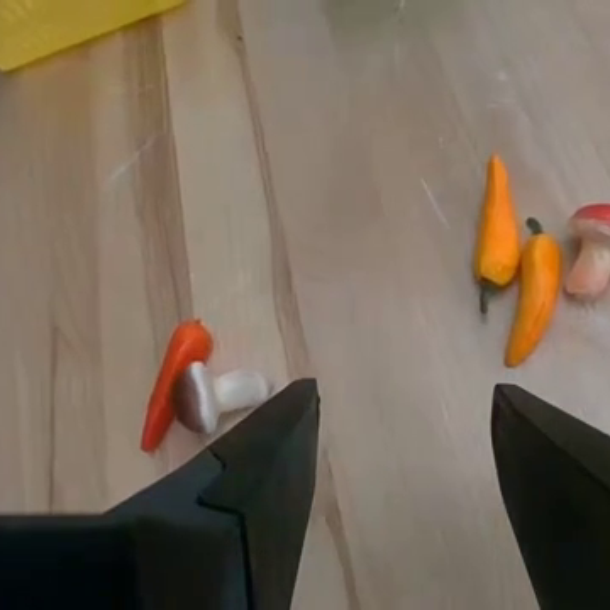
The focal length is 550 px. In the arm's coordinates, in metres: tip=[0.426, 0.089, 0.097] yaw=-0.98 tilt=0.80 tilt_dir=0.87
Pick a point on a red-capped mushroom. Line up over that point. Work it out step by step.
Red-capped mushroom: pixel (602, 246)
Going straight down, the gripper lands at: (465, 464)
Gap right in the image: about 0.056 m
Gap up in the image: about 0.072 m
Image right, in the arm's axes = (cos(yaw), sin(yaw)) = (cos(-0.98), sin(-0.98)) = (0.557, -0.830)
Image up, in the arm's axes = (-sin(yaw), cos(yaw)) = (0.830, 0.557)
Move = gap right * image right + gap up * image up = 0.056 * (0.557, -0.830) + 0.072 * (0.830, 0.557) = (0.091, -0.006) m
New position = tip + move = (0.426, 0.089) + (0.091, -0.006) = (0.517, 0.083) m
Distance to move = sqrt(0.091^2 + (-0.006)^2) = 0.091 m
Lined up to begin with (within 0.02 m)? 0.091 >= 0.02, so no
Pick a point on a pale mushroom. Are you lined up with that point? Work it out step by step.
Pale mushroom: pixel (190, 390)
Going straight down, the gripper lands at: (465, 464)
Gap right in the image: about -0.104 m
Gap up in the image: about 0.029 m
Image right, in the arm's axes = (cos(yaw), sin(yaw)) = (cos(-0.98), sin(-0.98)) = (0.557, -0.830)
Image up, in the arm's axes = (-sin(yaw), cos(yaw)) = (0.830, 0.557)
Move = gap right * image right + gap up * image up = -0.104 * (0.557, -0.830) + 0.029 * (0.830, 0.557) = (-0.034, 0.102) m
New position = tip + move = (0.426, 0.089) + (-0.034, 0.102) = (0.392, 0.191) m
Distance to move = sqrt((-0.034)^2 + 0.102^2) = 0.108 m
Lined up (within 0.02 m)? 0.108 >= 0.02, so no
